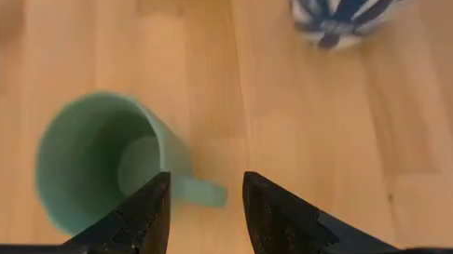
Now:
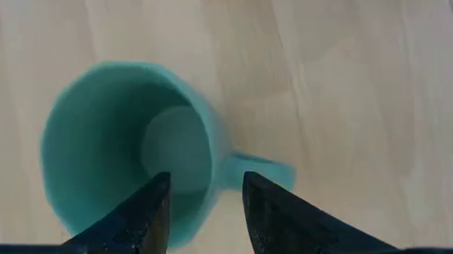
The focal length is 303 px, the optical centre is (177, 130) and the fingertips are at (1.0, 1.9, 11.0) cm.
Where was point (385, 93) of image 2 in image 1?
[315, 148]
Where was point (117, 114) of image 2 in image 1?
[103, 136]
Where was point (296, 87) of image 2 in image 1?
[249, 134]
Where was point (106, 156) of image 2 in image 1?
[90, 170]
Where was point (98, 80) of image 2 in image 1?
[92, 104]
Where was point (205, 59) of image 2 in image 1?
[182, 102]
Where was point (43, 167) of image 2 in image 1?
[37, 173]
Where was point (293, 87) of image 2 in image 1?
[246, 134]
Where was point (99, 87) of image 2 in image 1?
[92, 111]
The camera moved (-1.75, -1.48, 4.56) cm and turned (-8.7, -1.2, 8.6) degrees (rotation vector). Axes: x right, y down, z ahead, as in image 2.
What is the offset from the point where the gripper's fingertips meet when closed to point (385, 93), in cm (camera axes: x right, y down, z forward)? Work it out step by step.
In image 1: (315, 148)
Lens distortion: small
With the camera's turn undone = (315, 148) rotated by (8.7, 1.2, -8.6) degrees = (322, 80)
Disparity in x = 322 - 385 = -63 px
Pixels from centre = 322 - 177 = 145 px
Depth = (focal length * move right - pixels from centre * move ahead) / disparity = (303 * (-1.75) - 145 * 4.56) / (-63) = (-530.25 - 661.2) / (-63) = -1191.45 / (-63) = 18.9 cm
Right of the camera = (x - centre x) * depth / focal length = (385 - 177) * 18.9 / 303 = 13.0 cm
Down from the camera = (y - centre y) * depth / focal length = (93 - 130) * 18.9 / 303 = -2.3 cm
From the fingertips = (right, down, depth) - fingertips = (13.0, -2.3, 18.9) - (1.0, 1.9, 11.0) = (12.0, -4.2, 7.9) cm
Between the fingers? no
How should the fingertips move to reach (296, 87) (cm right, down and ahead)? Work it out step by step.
In image 1: (249, 134)
Lens distortion: small
With the camera's turn undone = (249, 134) rotated by (8.7, 1.2, -8.6) degrees = (253, 76)
Disparity in x = 253 - 296 = -43 px
Pixels from centre = 253 - 177 = 76 px
Depth = (focal length * move right - pixels from centre * move ahead) / disparity = (303 * (-1.75) - 76 * 4.56) / (-43) = (-530.25 - 346.56) / (-43) = -876.81 / (-43) = 20.4 cm
Right of the camera = (x - centre x) * depth / focal length = (296 - 177) * 20.4 / 303 = 8.0 cm
Down from the camera = (y - centre y) * depth / focal length = (87 - 130) * 20.4 / 303 = -2.9 cm
From the fingertips = (right, down, depth) - fingertips = (8.0, -2.9, 20.4) - (1.0, 1.9, 11.0) = (7.0, -4.8, 9.4) cm
Between the fingers? no
